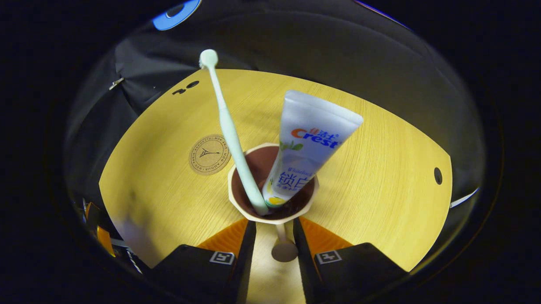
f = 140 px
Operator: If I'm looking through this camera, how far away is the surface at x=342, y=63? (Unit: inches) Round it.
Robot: 9 inches
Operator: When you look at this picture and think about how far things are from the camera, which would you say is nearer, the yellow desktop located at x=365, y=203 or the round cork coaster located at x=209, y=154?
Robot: the yellow desktop
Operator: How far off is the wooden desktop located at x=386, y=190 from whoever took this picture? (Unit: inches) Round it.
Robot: 7 inches
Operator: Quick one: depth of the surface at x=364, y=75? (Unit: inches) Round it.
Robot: 9 inches
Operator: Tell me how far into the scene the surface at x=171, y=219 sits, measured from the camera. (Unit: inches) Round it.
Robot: 7 inches
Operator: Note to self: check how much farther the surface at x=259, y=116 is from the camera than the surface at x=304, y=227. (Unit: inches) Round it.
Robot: 7 inches
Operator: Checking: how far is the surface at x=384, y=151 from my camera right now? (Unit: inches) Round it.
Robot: 8 inches
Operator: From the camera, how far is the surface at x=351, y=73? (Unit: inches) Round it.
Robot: 10 inches
